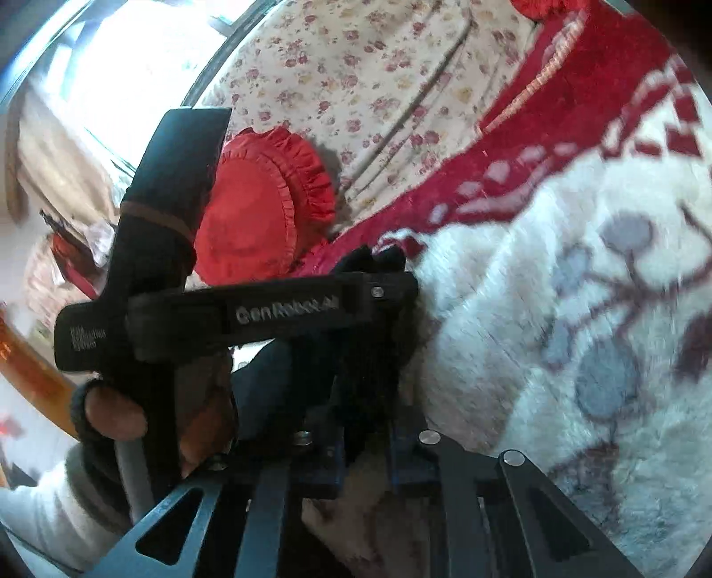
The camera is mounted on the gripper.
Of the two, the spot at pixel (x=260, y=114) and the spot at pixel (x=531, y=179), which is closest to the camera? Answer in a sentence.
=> In this photo, of the spot at pixel (x=260, y=114) and the spot at pixel (x=531, y=179), the one closer to the camera is the spot at pixel (x=531, y=179).
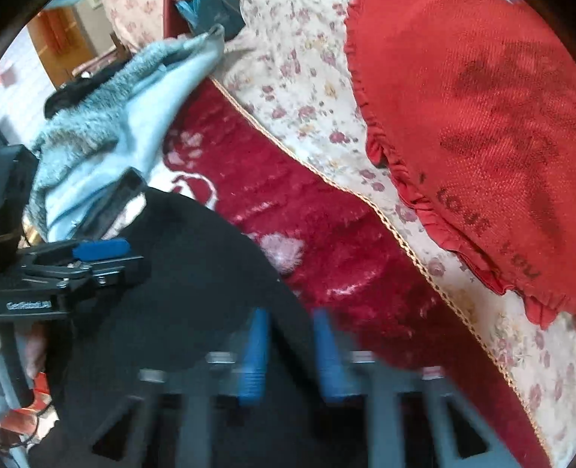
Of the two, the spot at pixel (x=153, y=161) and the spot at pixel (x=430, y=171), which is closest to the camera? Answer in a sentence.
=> In this photo, of the spot at pixel (x=153, y=161) and the spot at pixel (x=430, y=171), the one closer to the camera is the spot at pixel (x=430, y=171).
